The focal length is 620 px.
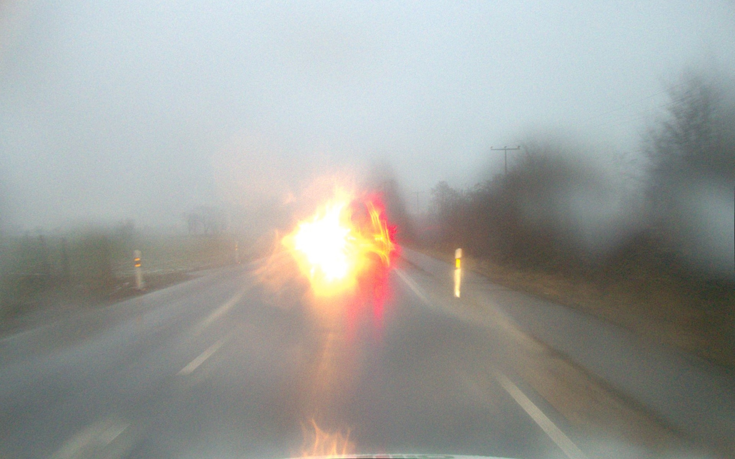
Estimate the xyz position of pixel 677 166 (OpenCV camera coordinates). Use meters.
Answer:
(9.28, -1.73, 18.90)

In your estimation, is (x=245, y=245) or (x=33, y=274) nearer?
(x=33, y=274)

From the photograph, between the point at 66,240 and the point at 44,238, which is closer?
the point at 66,240

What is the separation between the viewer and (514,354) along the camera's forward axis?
26.7 feet

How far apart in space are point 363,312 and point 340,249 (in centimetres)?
253

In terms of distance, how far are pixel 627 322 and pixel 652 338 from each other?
1.17 meters

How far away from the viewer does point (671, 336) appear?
10.00 metres

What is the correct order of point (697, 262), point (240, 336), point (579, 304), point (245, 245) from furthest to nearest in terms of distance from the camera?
1. point (245, 245)
2. point (579, 304)
3. point (697, 262)
4. point (240, 336)

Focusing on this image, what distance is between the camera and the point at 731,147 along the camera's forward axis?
56.9ft

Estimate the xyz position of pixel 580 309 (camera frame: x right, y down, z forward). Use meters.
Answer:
(4.62, 1.78, 13.83)

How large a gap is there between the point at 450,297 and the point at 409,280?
4269 mm

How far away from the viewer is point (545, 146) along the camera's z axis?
116ft

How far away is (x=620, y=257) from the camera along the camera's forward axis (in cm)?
1701

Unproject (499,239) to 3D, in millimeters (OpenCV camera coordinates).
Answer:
(5806, 598, 28449)

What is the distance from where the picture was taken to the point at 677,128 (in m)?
18.8

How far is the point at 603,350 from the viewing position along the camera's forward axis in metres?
8.78

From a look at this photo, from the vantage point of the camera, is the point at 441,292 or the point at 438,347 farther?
the point at 441,292

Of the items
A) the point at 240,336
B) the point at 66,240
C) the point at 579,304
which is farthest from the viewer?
the point at 66,240

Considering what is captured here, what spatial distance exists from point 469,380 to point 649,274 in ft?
29.5

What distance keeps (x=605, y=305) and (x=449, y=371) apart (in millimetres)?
8827

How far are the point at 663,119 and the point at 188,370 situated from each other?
16.5 m

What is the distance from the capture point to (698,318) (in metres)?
11.0

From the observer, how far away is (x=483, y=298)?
15.3m
